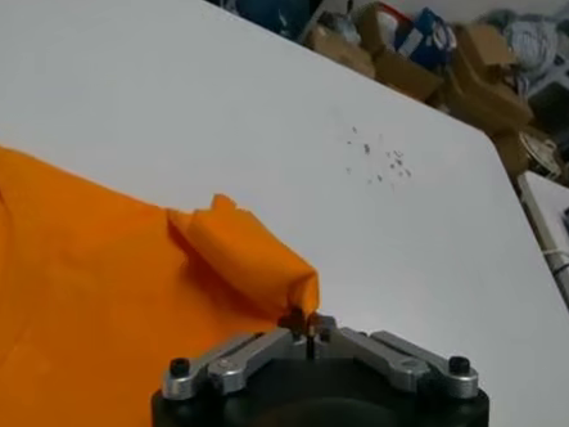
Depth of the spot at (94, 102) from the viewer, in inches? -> Depth: 13.7 inches.
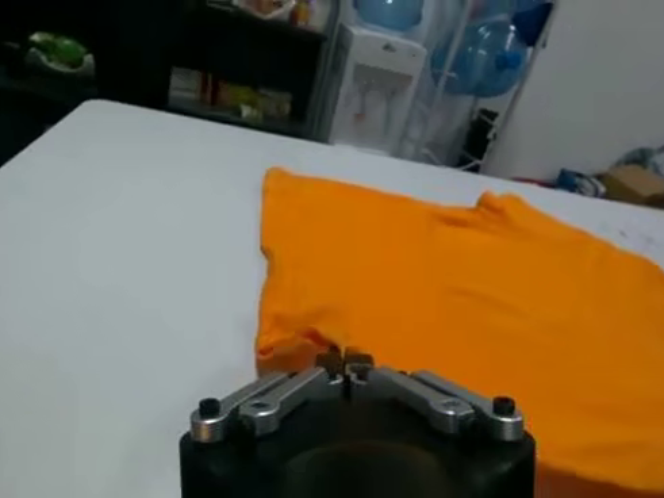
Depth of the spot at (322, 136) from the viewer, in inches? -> Depth: 71.3 inches.
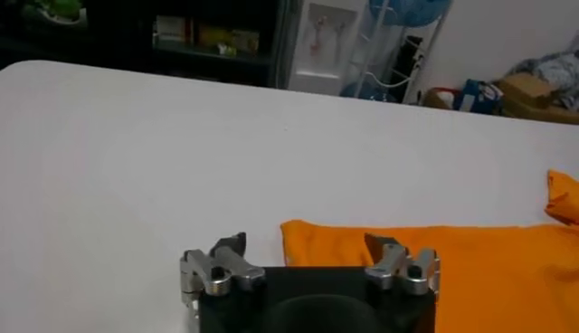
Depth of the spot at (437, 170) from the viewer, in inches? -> Depth: 14.3 inches.
